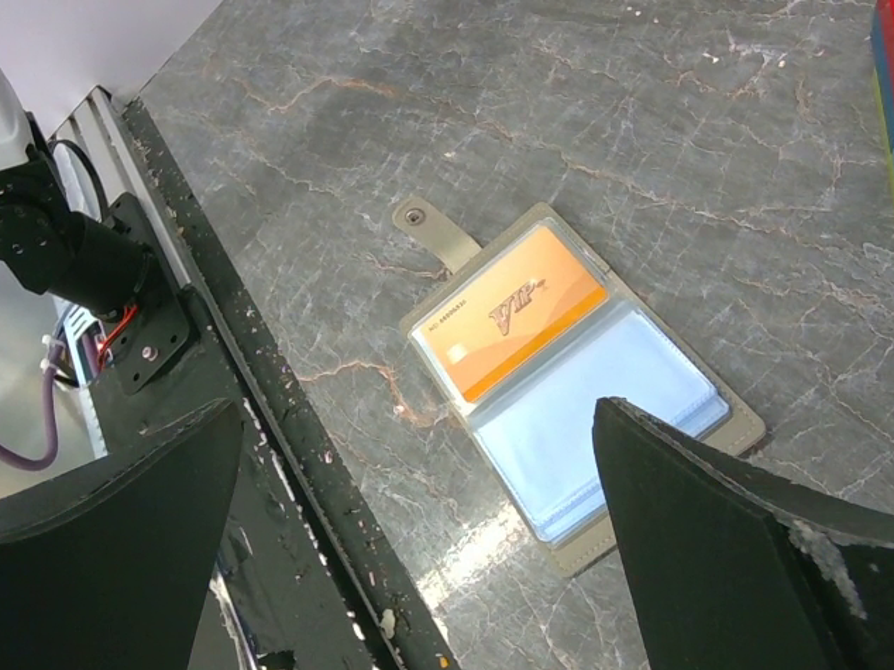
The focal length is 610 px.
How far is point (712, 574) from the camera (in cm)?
9.0
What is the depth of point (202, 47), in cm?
57.7
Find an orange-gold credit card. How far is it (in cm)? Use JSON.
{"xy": [526, 299], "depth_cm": 30.3}
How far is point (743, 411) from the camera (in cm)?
24.7
